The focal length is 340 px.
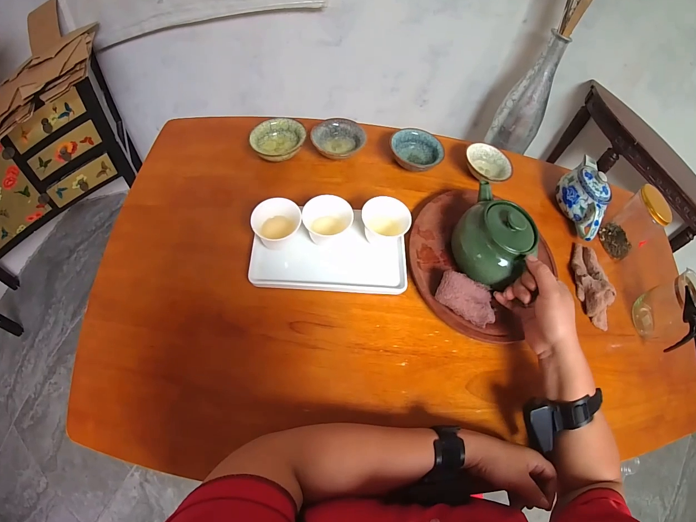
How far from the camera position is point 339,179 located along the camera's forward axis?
0.52 m

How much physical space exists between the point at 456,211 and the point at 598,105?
2.902 ft

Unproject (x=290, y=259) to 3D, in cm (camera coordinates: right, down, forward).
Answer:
(-7.4, -0.2, 43.5)

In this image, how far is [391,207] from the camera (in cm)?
43.3

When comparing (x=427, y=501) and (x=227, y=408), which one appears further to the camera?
(x=227, y=408)

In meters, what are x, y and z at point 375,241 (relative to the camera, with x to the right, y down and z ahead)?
(0.036, -0.026, 0.453)

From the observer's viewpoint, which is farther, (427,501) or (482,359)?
(482,359)

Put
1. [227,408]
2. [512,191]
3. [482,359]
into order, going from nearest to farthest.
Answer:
[227,408] → [482,359] → [512,191]

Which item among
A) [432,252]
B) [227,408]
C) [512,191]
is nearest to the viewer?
[227,408]

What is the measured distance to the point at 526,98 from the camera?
1014 millimetres

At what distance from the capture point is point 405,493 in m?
0.29

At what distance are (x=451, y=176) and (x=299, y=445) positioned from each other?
48.7cm

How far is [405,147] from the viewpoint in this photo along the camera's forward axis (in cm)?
54.9

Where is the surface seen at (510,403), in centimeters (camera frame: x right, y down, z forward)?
(21.8, 18.8, 39.2)

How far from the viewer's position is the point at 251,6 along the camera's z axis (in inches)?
29.15

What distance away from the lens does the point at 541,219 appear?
535 millimetres

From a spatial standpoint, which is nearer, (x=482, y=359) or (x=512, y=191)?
(x=482, y=359)

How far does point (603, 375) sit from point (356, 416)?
409 mm

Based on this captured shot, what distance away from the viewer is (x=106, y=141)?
736 mm

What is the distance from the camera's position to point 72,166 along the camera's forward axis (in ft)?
2.29

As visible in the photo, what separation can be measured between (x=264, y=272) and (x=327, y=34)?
0.94 meters

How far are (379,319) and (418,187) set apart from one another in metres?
0.23

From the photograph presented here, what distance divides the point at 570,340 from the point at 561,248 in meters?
0.25
